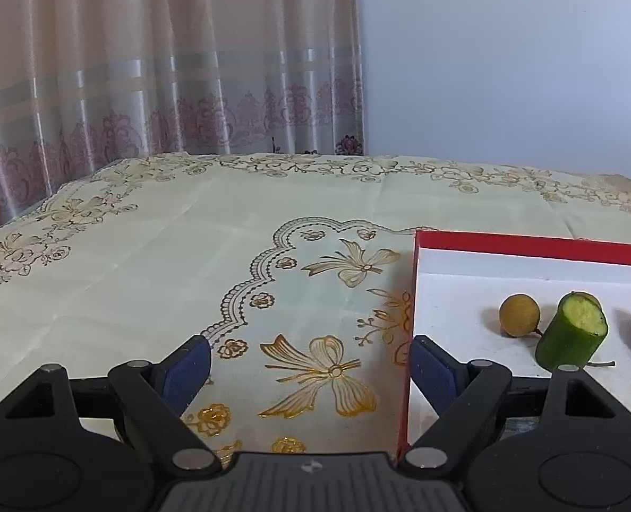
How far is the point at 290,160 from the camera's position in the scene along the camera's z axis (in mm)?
568

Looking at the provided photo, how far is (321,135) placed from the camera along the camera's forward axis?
48.04 inches

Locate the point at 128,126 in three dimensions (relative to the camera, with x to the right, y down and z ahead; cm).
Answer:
(-39.1, -27.0, 73.6)

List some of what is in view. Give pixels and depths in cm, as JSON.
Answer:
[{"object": "tablecloth", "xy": [186, 233], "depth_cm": 37.2}, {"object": "brown round fruit", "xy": [519, 315], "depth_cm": 21.1}, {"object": "patterned curtain", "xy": [117, 26], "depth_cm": 63.7}, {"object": "shallow red-rimmed tray", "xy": [563, 250], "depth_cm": 26.2}]

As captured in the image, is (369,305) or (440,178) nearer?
(369,305)

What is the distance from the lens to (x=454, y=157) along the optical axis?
45.72 inches

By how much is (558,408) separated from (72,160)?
86.5cm

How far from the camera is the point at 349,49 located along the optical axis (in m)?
1.153

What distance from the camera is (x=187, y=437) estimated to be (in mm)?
67

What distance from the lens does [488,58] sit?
0.967m

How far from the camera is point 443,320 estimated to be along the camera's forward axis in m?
0.243

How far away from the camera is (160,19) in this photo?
28.48 inches

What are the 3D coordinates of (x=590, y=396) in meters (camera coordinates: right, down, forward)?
(0.066, 0.034, 0.074)

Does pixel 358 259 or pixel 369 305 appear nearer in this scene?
pixel 369 305

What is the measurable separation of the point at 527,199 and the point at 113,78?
0.780 m

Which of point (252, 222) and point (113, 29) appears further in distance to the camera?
point (113, 29)

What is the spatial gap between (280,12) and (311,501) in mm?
1145

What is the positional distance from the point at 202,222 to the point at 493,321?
288 millimetres
